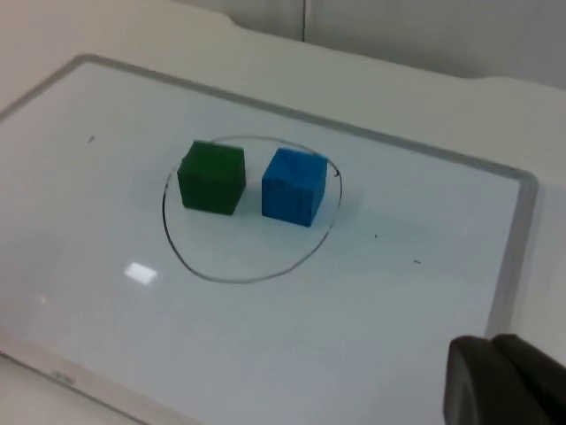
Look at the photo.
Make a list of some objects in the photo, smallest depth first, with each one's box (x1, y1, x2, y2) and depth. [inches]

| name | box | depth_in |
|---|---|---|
| whiteboard | [0, 57, 536, 425] | 17.9 |
| blue cube | [262, 148, 327, 227] | 19.0 |
| green cube | [177, 141, 246, 215] | 19.2 |

